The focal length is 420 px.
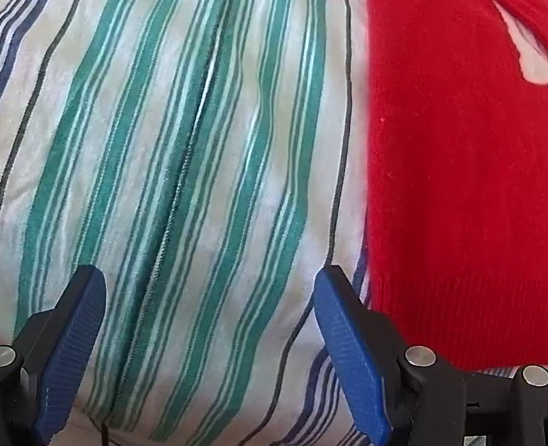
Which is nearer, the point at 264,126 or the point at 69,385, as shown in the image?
the point at 69,385

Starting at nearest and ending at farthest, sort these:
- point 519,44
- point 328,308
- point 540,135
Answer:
point 328,308 < point 540,135 < point 519,44

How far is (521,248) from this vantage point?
0.181 m

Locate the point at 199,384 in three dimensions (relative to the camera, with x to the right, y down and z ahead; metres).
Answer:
(-0.027, 0.063, 0.153)

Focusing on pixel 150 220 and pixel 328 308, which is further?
pixel 150 220

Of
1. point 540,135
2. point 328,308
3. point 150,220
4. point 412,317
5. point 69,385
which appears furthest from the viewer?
point 540,135

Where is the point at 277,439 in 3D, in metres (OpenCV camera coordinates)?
(0.005, 0.099, 0.174)

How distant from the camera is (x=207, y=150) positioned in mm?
146

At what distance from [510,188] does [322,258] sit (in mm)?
108

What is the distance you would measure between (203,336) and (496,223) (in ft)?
0.454

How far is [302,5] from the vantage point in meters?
0.182

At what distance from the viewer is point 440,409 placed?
0.222 ft

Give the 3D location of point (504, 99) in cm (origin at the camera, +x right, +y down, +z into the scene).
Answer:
(13.0, -6.2, 20.1)

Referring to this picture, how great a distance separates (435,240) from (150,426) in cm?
14.4

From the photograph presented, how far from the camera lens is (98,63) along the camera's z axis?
138 millimetres

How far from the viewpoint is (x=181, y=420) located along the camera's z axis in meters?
0.163

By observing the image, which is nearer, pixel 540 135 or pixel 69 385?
pixel 69 385

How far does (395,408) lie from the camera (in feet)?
0.239

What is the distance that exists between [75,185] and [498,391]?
139 mm

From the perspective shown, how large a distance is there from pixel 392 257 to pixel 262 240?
0.052 meters

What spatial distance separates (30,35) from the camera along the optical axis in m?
0.130

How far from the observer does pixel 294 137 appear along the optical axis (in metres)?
0.158

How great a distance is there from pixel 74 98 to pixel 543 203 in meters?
0.227
